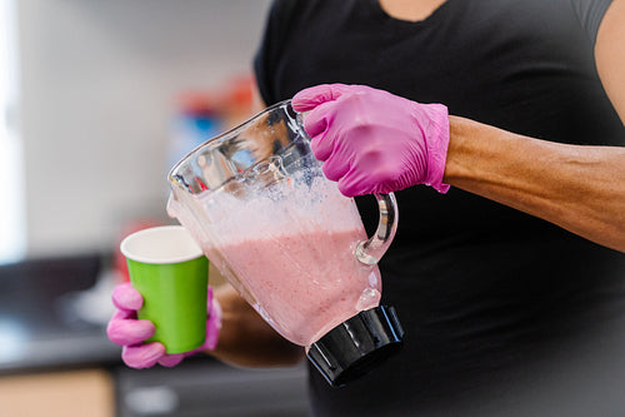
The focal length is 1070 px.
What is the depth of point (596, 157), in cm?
82.8
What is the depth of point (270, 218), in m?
0.848
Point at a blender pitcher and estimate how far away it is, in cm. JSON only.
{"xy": [290, 242], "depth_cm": 84.8}
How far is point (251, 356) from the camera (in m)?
1.182
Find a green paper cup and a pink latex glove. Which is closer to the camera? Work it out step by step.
Green paper cup: pixel (170, 284), depth ≈ 97.1 cm
Pink latex glove: pixel (375, 138), depth ≈ 79.9 cm
Comparison: 79.9 < 97.1
Closer: pink latex glove
